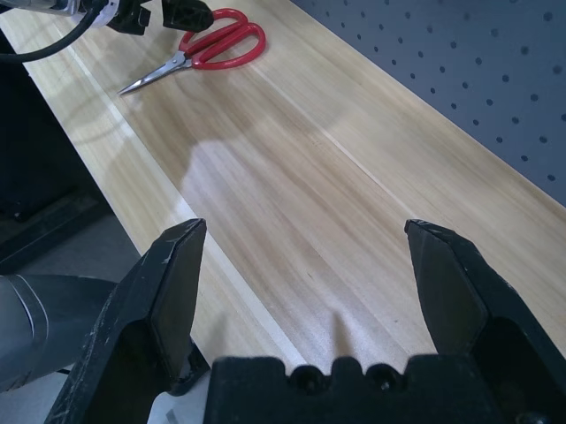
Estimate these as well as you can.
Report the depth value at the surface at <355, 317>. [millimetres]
244 mm

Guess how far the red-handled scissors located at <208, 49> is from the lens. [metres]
0.370 m

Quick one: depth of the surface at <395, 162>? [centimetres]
30.1 cm

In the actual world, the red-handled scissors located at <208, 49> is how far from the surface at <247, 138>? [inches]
4.9 in

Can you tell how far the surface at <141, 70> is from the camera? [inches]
14.6 in

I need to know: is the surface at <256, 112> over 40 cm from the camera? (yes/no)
No

